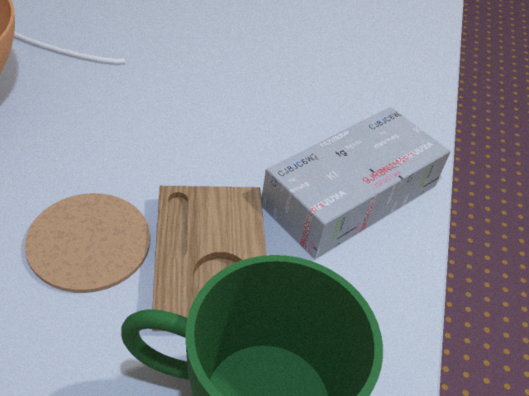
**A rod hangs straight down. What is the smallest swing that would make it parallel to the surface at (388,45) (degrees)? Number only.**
90

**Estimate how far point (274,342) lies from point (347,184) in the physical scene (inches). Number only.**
4.9

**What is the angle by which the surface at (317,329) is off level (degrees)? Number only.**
83

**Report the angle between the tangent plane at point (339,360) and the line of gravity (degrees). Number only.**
7

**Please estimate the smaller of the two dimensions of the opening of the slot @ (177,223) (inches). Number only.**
0.6

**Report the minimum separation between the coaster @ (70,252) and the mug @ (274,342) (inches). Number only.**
2.7

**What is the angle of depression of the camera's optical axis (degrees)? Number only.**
47

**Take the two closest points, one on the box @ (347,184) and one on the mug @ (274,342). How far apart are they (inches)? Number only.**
2.7

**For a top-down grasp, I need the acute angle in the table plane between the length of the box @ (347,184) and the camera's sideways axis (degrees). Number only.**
39

